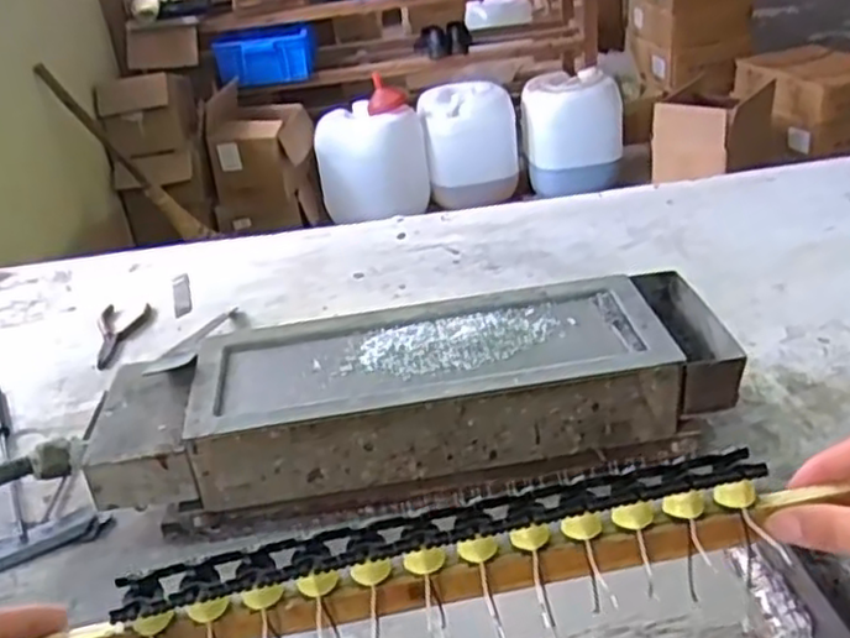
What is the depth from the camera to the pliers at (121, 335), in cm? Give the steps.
Opposite edges: (149, 304), (96, 366)
Real size across the line of sight ≈ 8.4 cm
Size in the image = √((149 − 96)² + (366 − 304)²) = 82 px
Focal length ≈ 860 px
Depth = focal length × real size / size in the image = 860 × 8.4 / 82 = 88.1 cm
